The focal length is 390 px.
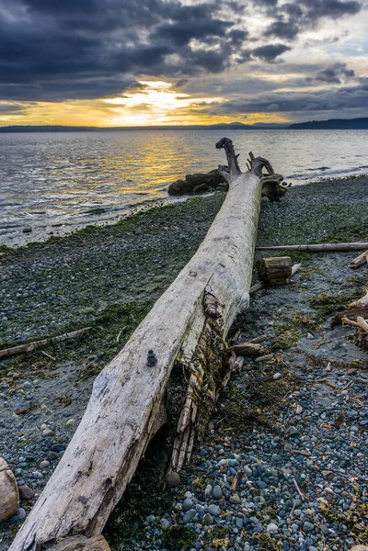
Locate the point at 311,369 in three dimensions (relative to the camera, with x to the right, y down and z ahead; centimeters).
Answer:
(167, 124, 514)

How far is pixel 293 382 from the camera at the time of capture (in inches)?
192

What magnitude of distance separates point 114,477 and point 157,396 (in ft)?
2.96

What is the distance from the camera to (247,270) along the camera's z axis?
7781 millimetres

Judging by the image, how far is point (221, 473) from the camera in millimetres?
3600

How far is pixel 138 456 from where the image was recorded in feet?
11.0

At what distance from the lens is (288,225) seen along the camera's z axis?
549 inches

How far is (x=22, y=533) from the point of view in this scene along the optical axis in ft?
9.09

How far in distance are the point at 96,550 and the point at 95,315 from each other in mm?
5430

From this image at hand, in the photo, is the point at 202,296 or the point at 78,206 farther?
the point at 78,206

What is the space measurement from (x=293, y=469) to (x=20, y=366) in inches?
171

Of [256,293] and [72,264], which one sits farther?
[72,264]

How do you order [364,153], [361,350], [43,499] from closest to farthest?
1. [43,499]
2. [361,350]
3. [364,153]

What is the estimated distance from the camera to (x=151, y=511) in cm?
326

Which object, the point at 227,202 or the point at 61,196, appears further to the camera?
the point at 61,196

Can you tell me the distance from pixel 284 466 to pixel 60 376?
3.47 metres

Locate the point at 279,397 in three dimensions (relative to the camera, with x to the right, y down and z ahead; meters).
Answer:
(1.13, 1.44, 4.62)

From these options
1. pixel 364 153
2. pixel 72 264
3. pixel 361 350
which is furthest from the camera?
pixel 364 153

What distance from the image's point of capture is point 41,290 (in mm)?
9227

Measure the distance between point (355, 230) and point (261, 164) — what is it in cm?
788

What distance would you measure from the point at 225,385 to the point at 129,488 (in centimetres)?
193

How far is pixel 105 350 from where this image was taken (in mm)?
6363

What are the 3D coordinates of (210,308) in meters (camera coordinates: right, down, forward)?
(0.37, 0.47, 5.58)
